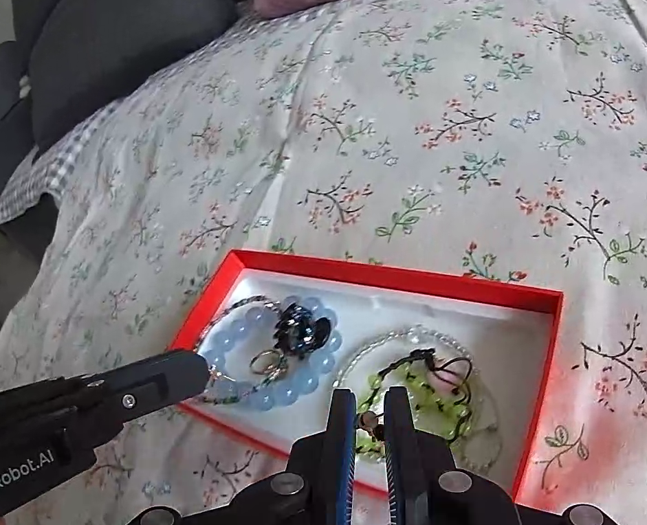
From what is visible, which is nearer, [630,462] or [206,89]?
[630,462]

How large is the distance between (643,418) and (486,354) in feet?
0.275

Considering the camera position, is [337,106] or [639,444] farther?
[337,106]

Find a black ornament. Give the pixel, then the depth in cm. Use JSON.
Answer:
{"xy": [304, 328], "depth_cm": 19.1}

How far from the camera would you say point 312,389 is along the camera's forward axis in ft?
0.606

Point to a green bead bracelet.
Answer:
(438, 387)

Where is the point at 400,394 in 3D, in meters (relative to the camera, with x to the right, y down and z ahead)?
(0.020, 0.036, 0.109)

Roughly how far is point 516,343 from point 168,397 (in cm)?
14.0

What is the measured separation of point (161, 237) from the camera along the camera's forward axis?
0.374 meters

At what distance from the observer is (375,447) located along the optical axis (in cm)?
15.3

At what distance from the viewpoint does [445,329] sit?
17.5 centimetres

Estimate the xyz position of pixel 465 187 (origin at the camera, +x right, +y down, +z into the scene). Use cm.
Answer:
(8.9, -4.9, 25.7)

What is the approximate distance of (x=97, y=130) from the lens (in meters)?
0.713

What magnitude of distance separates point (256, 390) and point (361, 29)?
36.8cm

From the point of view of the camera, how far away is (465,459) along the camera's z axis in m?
0.141

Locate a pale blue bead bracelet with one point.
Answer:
(238,338)

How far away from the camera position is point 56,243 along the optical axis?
24.09 inches

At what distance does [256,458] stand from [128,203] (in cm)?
40.5

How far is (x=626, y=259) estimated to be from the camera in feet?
0.614

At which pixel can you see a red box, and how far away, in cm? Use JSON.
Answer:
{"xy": [540, 400], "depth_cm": 12.3}

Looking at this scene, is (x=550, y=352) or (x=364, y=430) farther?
(x=364, y=430)

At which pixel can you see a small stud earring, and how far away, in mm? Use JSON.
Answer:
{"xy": [370, 422], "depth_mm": 155}
